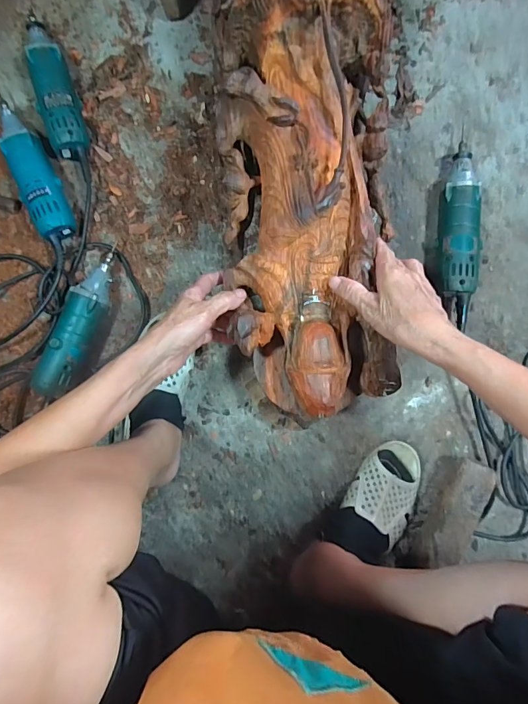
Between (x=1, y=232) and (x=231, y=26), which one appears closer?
(x=231, y=26)

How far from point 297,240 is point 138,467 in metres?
0.288

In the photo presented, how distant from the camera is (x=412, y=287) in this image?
0.382 metres

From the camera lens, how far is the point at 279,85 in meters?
0.440

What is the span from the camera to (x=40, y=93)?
562 millimetres

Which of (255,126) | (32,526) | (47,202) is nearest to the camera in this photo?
(32,526)

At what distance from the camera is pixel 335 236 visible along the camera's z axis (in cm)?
43.7

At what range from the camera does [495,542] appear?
0.587 meters

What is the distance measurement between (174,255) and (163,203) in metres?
0.078

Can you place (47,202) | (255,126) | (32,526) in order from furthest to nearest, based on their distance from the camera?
(47,202), (255,126), (32,526)

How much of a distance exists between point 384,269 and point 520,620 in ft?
0.943

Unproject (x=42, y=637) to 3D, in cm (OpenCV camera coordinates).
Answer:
(-9.2, 11.8, 17.5)

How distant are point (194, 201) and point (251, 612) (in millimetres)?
609

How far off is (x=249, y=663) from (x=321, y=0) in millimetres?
565

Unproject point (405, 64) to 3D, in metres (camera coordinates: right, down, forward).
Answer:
(0.208, -0.422, 0.586)

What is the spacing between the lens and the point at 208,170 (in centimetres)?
59.2

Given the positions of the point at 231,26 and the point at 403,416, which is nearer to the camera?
the point at 231,26

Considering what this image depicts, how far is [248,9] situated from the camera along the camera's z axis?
44.5 cm

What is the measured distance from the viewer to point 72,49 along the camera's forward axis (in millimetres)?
600

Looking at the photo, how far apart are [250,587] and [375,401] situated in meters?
0.329

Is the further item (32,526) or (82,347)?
(82,347)

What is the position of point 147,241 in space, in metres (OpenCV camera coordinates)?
(-0.172, -0.164, 0.599)

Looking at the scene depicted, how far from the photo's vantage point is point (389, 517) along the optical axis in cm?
55.3
